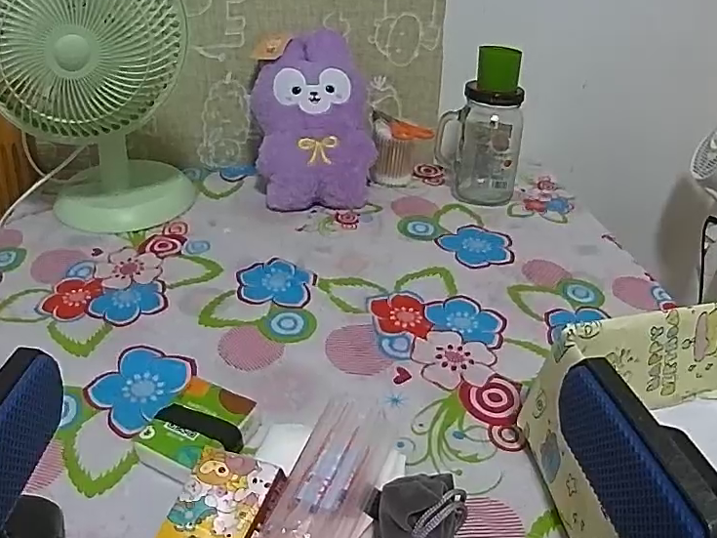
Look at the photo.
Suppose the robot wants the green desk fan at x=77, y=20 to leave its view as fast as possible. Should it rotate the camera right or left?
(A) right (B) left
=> (A)
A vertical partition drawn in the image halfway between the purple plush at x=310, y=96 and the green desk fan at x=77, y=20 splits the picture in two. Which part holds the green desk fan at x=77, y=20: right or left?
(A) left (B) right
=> (A)
